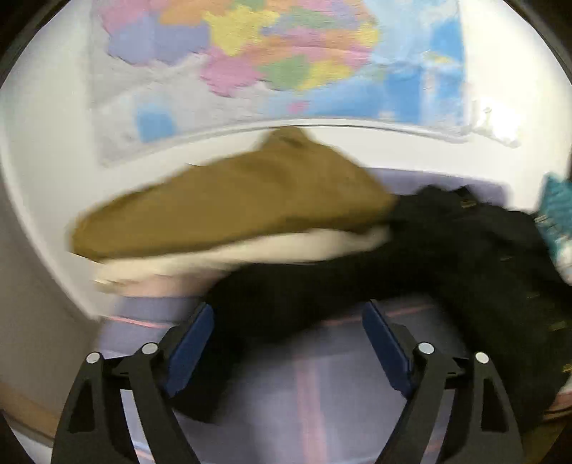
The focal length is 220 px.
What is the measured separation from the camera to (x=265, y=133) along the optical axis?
0.384 meters

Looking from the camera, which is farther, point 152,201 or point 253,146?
point 253,146

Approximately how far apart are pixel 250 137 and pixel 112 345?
428 mm

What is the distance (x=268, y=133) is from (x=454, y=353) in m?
0.429

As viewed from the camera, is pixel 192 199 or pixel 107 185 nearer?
pixel 192 199

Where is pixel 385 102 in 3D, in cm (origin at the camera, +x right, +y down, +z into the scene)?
(19.7, -28.1, 33.2)

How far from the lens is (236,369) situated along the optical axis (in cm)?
19.3

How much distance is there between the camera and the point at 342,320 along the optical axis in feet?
0.758

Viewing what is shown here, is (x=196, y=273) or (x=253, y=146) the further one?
(x=253, y=146)

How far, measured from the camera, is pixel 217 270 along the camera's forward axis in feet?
0.771

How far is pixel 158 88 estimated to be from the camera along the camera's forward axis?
29.7 cm

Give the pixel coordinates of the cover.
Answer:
(321, 410)

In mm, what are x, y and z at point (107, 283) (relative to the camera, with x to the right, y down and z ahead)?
(-272, 59, 248)

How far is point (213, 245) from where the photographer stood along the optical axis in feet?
0.692

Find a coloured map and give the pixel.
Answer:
(286, 53)

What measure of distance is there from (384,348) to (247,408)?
6.23 inches

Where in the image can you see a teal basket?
(557, 207)

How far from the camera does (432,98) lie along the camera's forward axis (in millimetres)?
306

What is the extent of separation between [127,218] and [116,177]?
1.070 feet

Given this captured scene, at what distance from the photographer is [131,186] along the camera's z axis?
0.442m
